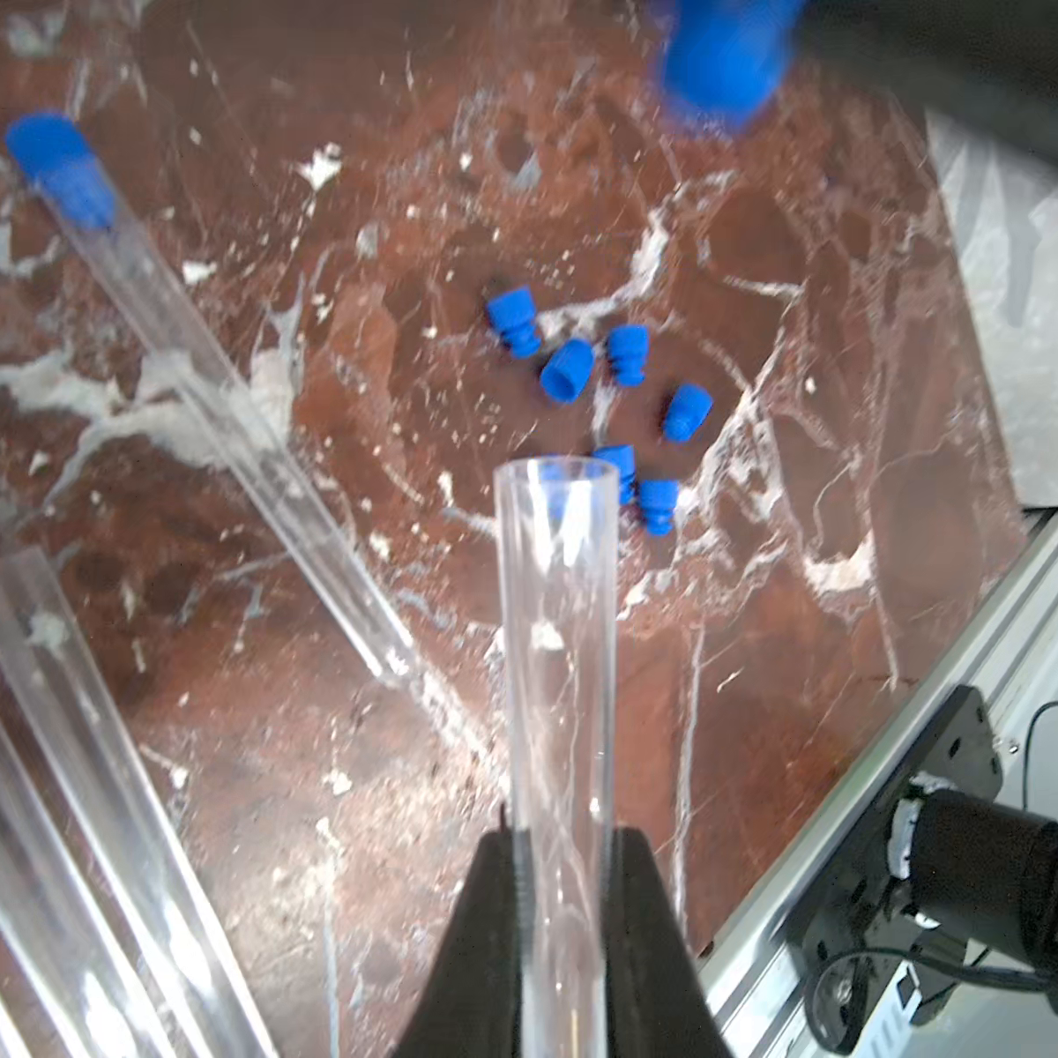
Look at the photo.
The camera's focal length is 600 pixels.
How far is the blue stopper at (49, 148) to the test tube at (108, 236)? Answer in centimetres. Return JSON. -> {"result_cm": 1.9}
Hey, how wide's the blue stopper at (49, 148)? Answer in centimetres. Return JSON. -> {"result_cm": 1.5}
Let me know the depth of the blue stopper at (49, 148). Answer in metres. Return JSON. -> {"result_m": 0.139}
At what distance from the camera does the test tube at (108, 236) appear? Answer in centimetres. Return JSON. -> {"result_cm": 15.2}
